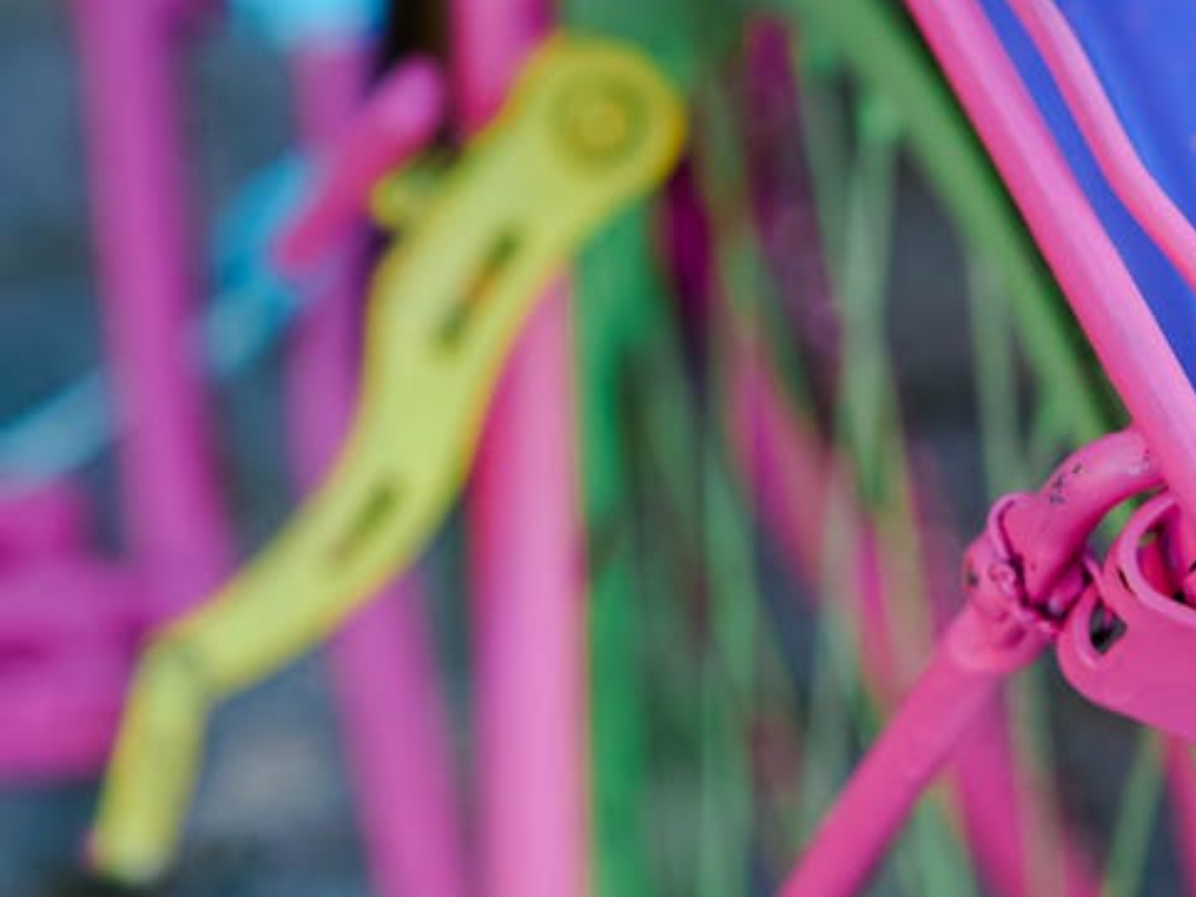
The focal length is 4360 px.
[request] How far apart, point to point, are the yellow plastic part at (399,407) and the pink painted metal tube at (528,402)?
[reply] 0.044 m
